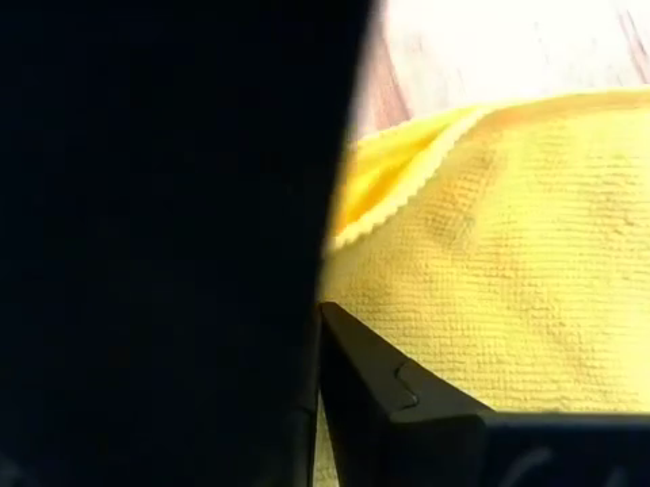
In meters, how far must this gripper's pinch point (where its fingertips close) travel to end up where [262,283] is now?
0.02

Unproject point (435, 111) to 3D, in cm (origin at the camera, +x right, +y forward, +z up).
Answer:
(3.3, 13.5, 3.9)

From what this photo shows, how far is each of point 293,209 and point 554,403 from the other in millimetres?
83

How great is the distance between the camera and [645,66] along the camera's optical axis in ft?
0.48

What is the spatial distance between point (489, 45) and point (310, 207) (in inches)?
3.02

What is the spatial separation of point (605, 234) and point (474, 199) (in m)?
0.04

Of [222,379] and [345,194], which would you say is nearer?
[222,379]

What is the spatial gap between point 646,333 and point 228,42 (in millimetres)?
147

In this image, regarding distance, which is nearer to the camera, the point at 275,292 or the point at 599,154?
the point at 275,292

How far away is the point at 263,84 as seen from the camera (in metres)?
0.13

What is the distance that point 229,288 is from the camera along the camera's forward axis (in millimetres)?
113

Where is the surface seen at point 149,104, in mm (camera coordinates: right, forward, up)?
(-53, 127, 42)

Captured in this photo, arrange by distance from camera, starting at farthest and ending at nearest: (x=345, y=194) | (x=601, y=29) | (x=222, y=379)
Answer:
1. (x=601, y=29)
2. (x=345, y=194)
3. (x=222, y=379)

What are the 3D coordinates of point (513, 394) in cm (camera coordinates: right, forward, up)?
(4.6, 11.1, -3.7)

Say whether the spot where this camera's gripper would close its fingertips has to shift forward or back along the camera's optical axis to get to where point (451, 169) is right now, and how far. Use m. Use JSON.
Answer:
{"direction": "forward", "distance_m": 0.019}

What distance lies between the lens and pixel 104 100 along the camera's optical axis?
4.92 inches

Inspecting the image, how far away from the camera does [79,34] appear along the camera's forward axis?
0.13 m

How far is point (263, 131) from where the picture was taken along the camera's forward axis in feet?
0.42

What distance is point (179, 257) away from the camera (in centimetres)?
11.4

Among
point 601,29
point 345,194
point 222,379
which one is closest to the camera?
point 222,379

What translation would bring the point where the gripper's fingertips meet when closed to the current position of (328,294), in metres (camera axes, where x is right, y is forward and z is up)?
(0.001, 0.005, 0.007)

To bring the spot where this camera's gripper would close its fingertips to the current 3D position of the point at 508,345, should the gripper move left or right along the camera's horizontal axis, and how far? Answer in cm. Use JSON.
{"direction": "right", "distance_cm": 4.7}

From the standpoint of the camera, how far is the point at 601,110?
0.14 m

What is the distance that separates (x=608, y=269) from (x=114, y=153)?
5.61 inches

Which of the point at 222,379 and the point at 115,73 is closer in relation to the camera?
the point at 222,379

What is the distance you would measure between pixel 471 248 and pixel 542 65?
6.7cm

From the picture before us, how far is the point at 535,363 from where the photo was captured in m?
0.12
